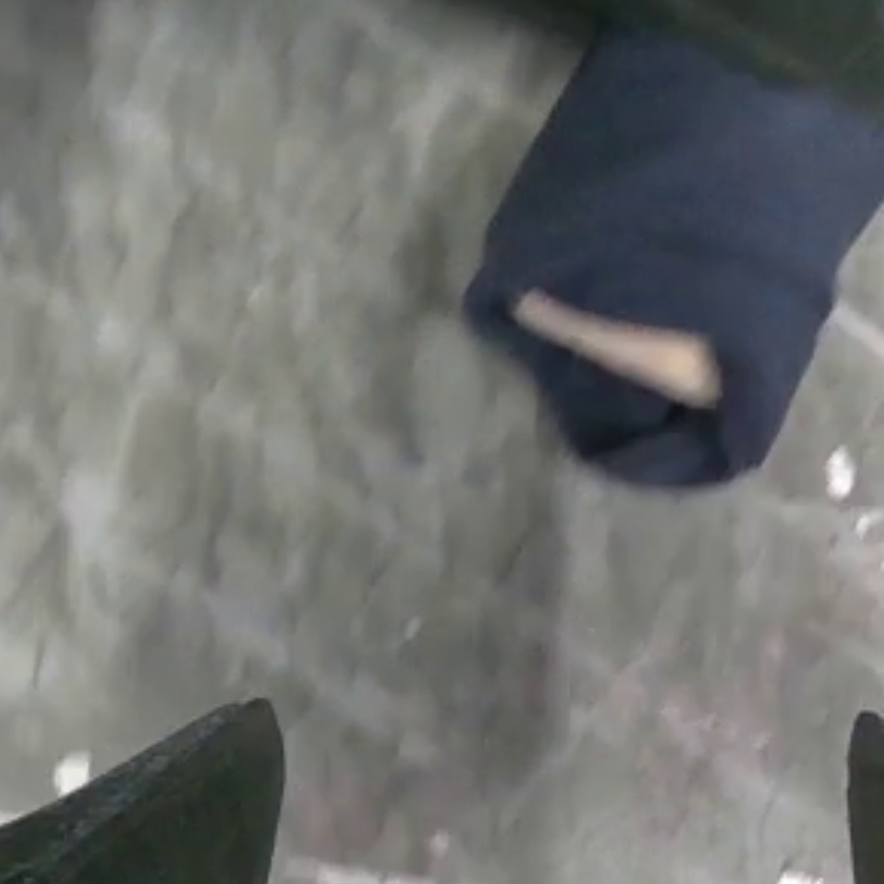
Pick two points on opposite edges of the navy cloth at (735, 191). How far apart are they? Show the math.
Physical size ≈ 5.0 cm
Opposite edges: (559, 107), (851, 246)
Size in pixels = √((851 − 559)² + (246 − 107)²) = 323 px
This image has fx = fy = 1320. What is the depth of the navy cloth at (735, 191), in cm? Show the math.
Distance from the camera = focal length × physical size ÷ size in pixels = 1320 × 5.0 ÷ 323 = 20.4 cm
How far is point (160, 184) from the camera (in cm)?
22.7
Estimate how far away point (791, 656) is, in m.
0.24
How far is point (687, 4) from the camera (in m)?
0.19
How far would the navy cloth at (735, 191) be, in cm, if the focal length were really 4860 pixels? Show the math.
Distance from the camera = focal length × physical size ÷ size in pixels = 4860 × 5.0 ÷ 323 = 75.2 cm
